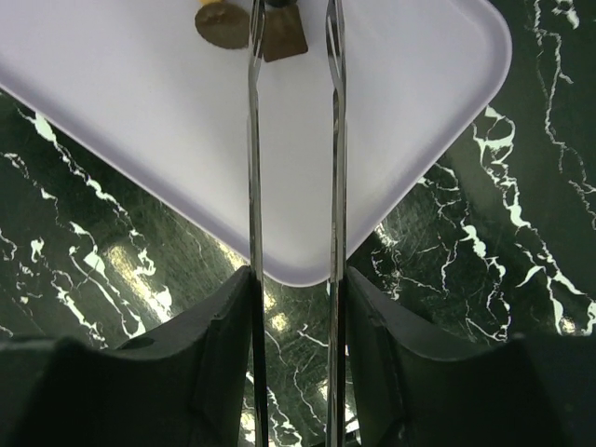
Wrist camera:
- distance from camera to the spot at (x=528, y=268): 0.275m
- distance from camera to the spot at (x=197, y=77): 0.238m
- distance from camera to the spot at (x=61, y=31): 0.233m
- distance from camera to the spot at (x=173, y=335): 0.080m
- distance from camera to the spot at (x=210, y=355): 0.080m
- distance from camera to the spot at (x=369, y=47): 0.226m
